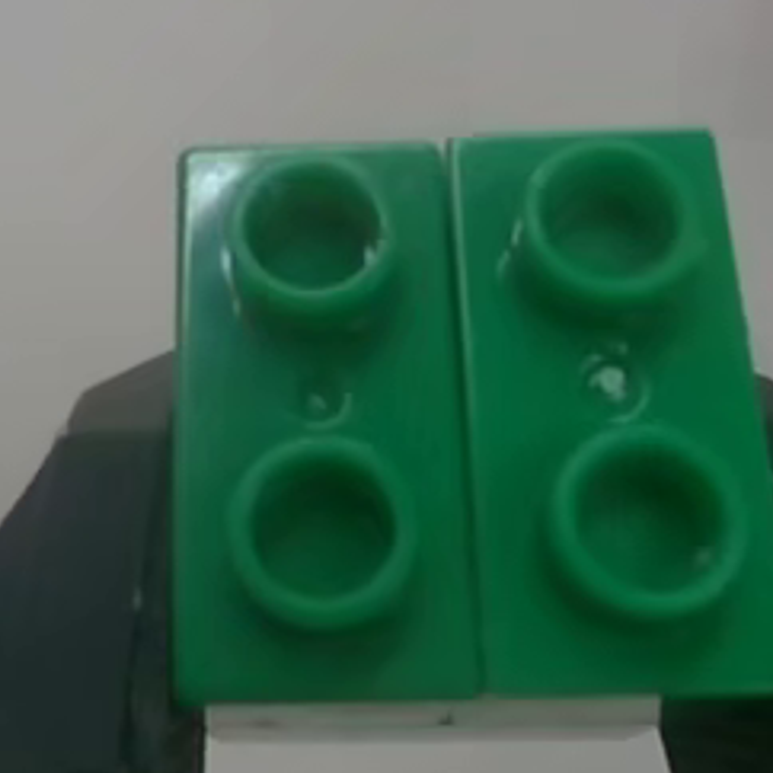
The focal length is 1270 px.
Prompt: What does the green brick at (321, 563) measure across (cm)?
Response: 1.6 cm

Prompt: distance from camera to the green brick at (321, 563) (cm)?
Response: It's roughly 6.8 cm from the lens.

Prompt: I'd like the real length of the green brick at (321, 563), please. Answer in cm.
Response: About 3.0 cm.

